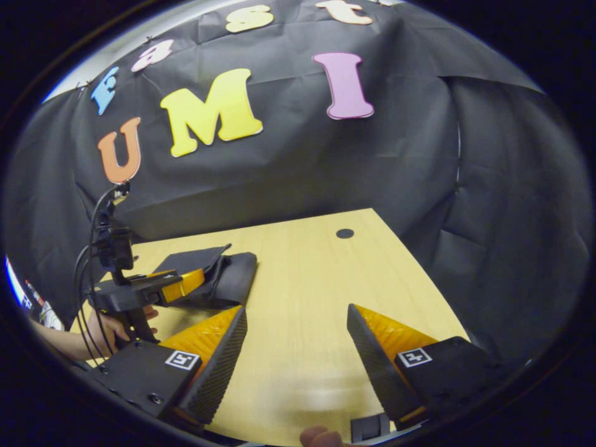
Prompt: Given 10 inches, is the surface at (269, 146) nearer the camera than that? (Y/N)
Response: N

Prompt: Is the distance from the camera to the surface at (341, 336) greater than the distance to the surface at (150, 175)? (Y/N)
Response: N

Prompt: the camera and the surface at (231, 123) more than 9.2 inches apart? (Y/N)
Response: Y

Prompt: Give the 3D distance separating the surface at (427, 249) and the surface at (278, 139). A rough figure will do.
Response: 35 inches

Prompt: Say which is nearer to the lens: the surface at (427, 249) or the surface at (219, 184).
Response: the surface at (219, 184)

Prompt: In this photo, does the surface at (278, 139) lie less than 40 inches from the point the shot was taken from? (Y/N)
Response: Y

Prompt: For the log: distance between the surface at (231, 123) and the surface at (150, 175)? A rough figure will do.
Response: 16 inches

